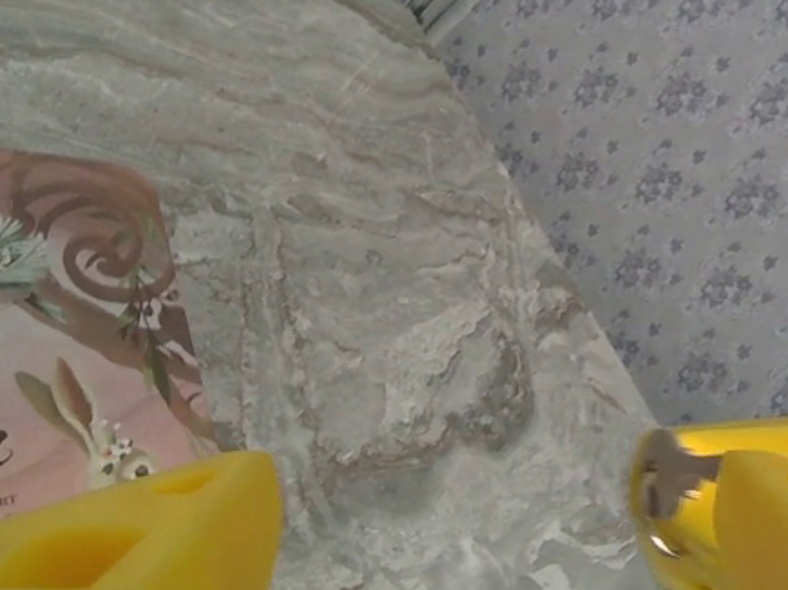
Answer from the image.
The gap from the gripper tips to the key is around 0.04m.
